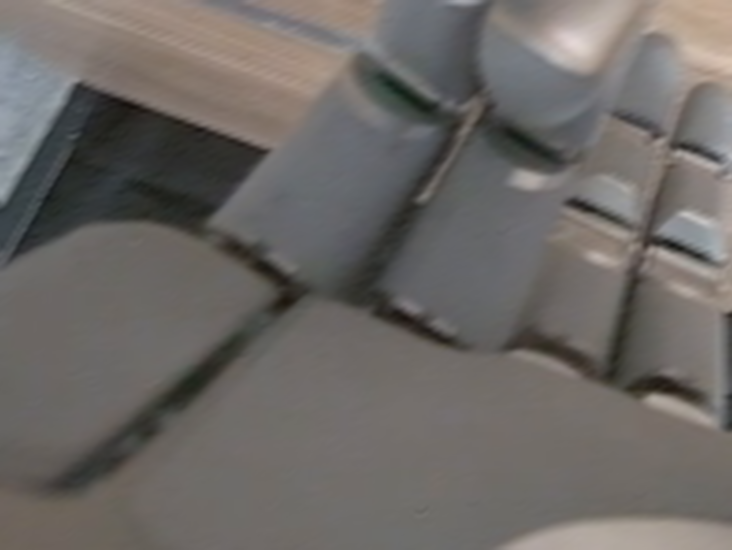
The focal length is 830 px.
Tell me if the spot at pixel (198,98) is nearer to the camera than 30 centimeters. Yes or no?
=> no
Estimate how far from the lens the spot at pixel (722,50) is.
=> 23.4 centimeters
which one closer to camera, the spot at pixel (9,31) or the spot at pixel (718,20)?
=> the spot at pixel (718,20)
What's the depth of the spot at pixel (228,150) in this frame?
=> 66.3 centimeters
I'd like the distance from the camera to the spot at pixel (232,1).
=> 39.0 centimeters
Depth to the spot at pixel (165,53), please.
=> 52.2 centimeters
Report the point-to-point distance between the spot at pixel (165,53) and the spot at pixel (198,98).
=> 6.9 centimeters
